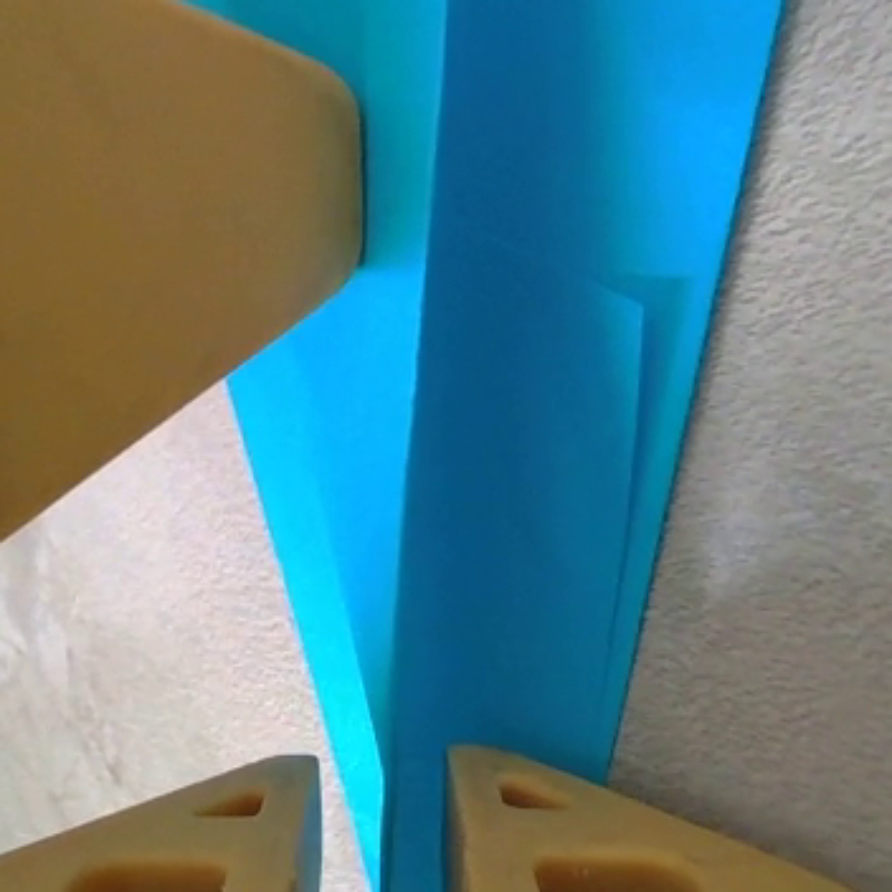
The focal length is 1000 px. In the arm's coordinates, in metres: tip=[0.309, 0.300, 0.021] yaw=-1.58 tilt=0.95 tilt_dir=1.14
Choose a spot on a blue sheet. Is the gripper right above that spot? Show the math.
Blue sheet: pixel (546, 11)
Where the gripper would land: (422, 781)
Error right in the image ~ 0.014 m
Error up in the image ~ 0.067 m
Image right, in the arm's axes = (cos(yaw), sin(yaw)) = (cos(-1.58), sin(-1.58)) = (-0.009, -1.000)
Image up, in the arm's axes = (-sin(yaw), cos(yaw)) = (1.000, -0.009)
Move = error right * image right + error up * image up = 0.014 * (-0.009, -1.000) + 0.067 * (1.000, -0.009) = (0.067, -0.015) m
New position = tip + move = (0.309, 0.300) + (0.067, -0.015) = (0.376, 0.285) m
Distance to move = sqrt(0.067**2 + (-0.015)**2) = 0.069 m
Lined up (within 0.02 m)? 0.069 >= 0.02, so no
